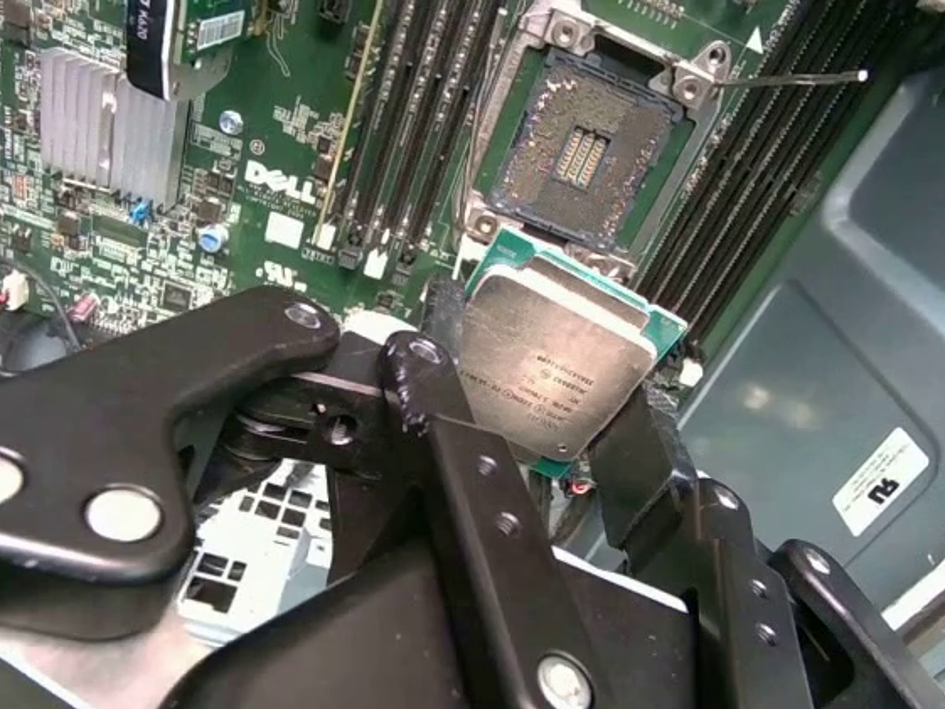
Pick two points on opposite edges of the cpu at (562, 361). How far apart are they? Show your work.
Real size ≈ 4.2 cm
Edge pixels: (464, 306), (628, 398)
Apparent size = √((628 - 464)² + (398 - 306)²) = 188 px
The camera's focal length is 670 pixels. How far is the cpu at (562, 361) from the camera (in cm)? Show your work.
Distance = focal length × real size / apparent size = 670 × 4.2 / 188 = 15.0 cm
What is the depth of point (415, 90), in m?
0.23
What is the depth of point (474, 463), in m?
0.09
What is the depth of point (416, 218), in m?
0.25
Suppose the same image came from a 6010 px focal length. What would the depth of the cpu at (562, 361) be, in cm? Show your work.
Distance = focal length × real size / apparent size = 6010 × 4.2 / 188 = 134.3 cm
